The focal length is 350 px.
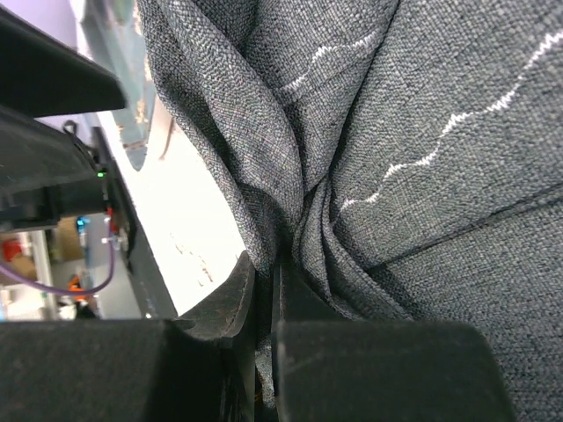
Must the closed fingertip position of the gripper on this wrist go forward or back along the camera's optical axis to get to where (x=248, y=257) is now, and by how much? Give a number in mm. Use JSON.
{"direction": "back", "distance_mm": 22}

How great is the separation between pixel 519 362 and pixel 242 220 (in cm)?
8.3

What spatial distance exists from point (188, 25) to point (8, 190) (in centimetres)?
7.6

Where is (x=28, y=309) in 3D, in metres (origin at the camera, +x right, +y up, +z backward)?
(-1.245, -0.473, -1.664)

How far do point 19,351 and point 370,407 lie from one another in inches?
1.29

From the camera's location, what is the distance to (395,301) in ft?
0.351

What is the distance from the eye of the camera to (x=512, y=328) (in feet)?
0.273

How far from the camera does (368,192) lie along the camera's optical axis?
0.349 feet

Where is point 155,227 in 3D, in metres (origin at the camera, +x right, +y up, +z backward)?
(-0.123, -0.014, -0.329)

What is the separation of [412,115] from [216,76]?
0.054 metres

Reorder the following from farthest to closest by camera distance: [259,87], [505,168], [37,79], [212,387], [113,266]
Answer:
[113,266], [37,79], [259,87], [505,168], [212,387]

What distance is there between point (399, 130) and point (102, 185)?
438mm

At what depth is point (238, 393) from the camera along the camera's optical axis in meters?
0.063

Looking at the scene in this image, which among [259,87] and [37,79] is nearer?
[259,87]

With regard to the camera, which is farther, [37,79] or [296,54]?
[37,79]

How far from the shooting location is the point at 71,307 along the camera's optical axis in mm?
1724

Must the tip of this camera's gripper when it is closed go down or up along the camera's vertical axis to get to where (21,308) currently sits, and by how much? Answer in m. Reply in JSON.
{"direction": "down", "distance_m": 0.442}

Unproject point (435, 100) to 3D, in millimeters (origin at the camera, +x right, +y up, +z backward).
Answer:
(38, 28, -85)

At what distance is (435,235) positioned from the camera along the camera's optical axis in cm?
9.2

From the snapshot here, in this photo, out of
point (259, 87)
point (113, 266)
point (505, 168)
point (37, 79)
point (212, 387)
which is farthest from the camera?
point (113, 266)

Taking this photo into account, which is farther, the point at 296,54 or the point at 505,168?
the point at 296,54

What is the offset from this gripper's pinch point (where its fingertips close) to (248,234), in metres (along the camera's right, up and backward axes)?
(-0.005, 0.013, 0.037)

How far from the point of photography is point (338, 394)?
0.030 metres

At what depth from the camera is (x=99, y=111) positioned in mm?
141

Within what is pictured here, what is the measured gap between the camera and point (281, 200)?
11.4 cm

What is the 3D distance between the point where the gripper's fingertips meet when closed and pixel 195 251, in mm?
121

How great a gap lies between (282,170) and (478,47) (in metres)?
0.059
